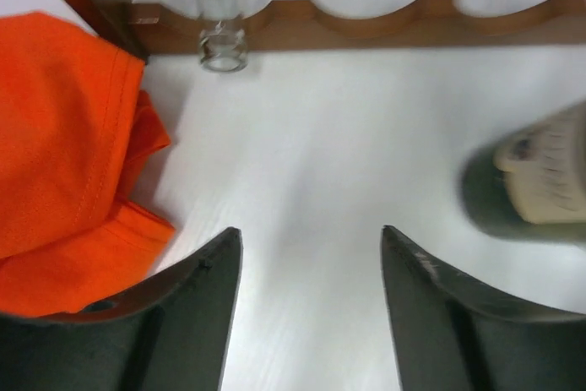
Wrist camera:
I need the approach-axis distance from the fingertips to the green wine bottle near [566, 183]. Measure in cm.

2.3cm

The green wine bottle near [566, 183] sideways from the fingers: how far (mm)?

Right: 113mm

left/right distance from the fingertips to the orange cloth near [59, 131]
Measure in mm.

Left: 130mm

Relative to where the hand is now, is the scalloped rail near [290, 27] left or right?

Left

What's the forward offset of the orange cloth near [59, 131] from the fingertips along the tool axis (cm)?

6.2cm

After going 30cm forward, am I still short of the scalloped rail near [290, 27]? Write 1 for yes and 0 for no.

0

